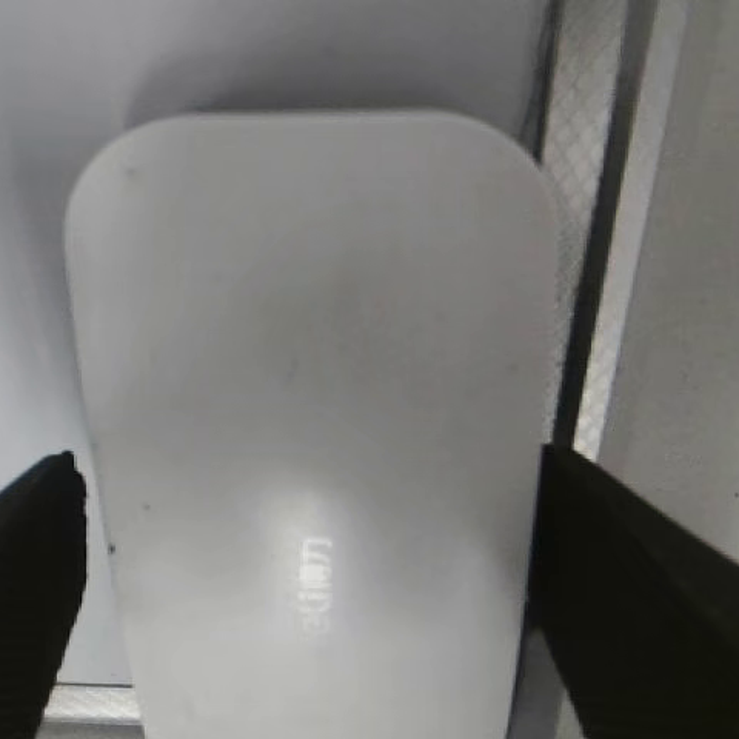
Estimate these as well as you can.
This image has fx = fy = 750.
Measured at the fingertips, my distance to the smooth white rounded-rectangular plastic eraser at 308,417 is 23 millimetres.
